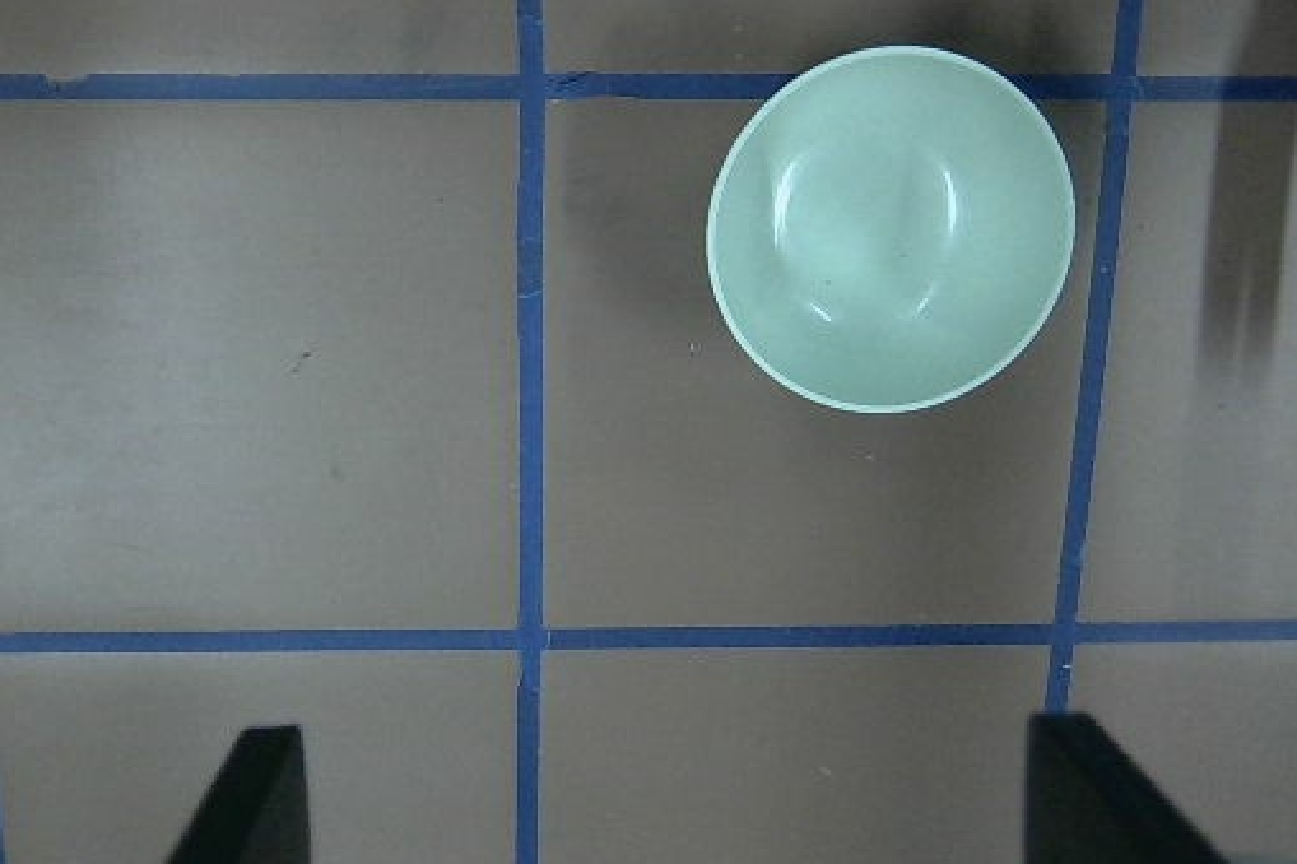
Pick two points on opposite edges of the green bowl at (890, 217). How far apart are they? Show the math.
Physical span ≈ 13.5 cm
Edge pixels: (758, 363), (1025, 97)
Apparent span = √((1025 - 758)² + (363 - 97)²) = 377 px
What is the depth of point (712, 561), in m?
0.517
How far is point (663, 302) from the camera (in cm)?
49.2
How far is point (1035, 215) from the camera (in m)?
0.443
